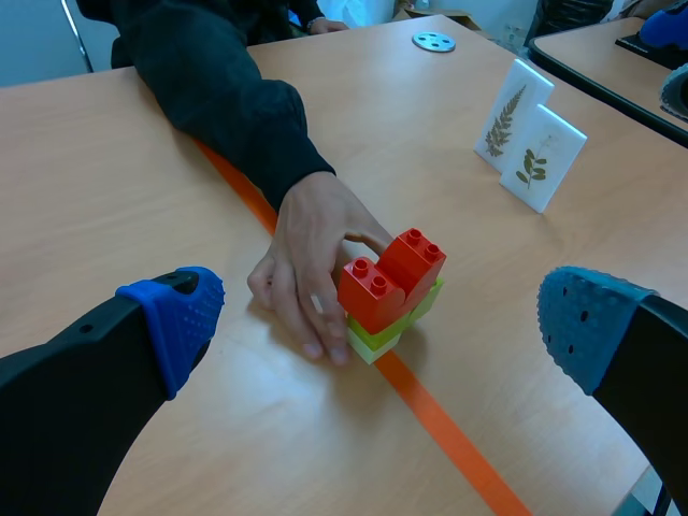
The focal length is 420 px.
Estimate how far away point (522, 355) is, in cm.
33.4
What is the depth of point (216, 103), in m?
0.392
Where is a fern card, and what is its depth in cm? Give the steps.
Pixel: (524, 90)
Endpoints: (490, 162), (535, 72)
Apparent size = sqrt((535 - 490)^2 + (162 - 72)^2) = 101 px
Real size: about 10.5 cm
Distance from the camera = focal length * real size / apparent size = 420 * 10.5 / 101 = 43.7 cm
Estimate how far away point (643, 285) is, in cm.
39.8
